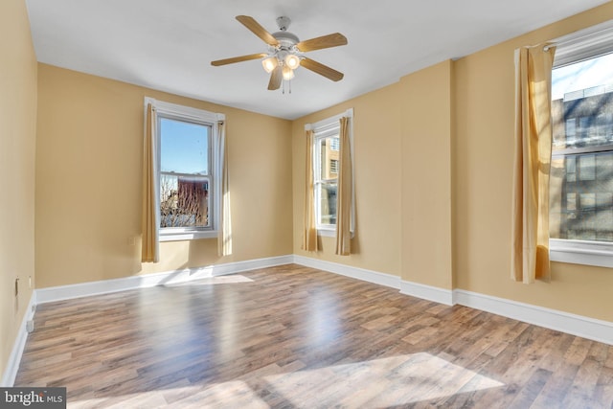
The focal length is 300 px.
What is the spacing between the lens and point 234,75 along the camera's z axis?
3.72m

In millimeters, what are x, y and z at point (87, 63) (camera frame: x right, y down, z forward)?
(-2513, -1616, 3418)

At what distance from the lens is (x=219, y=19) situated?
2625mm

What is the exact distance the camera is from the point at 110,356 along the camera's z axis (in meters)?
2.19

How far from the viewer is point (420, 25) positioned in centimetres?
271

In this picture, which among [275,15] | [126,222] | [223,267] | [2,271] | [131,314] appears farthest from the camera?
[223,267]

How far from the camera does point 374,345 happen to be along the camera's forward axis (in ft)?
7.77

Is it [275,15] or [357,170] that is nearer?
[275,15]

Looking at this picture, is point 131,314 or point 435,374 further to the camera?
point 131,314

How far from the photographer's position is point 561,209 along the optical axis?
2674 millimetres

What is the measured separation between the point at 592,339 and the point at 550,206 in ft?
3.69

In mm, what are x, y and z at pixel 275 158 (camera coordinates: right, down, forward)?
(-580, -857, 5547)

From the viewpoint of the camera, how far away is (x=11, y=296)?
197 cm

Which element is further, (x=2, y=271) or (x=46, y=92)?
(x=46, y=92)

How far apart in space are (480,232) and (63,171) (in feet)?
15.7

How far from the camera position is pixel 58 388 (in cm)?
175

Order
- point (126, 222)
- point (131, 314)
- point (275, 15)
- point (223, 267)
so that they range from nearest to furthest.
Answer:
point (275, 15) → point (131, 314) → point (126, 222) → point (223, 267)

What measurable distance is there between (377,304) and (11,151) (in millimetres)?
3422

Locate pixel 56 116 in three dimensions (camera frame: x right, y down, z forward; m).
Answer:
(-2.93, -1.03, 3.49)

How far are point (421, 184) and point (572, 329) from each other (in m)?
1.88

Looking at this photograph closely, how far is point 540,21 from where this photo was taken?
8.69ft

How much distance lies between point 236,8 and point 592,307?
3.85m

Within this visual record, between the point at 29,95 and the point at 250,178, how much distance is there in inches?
117
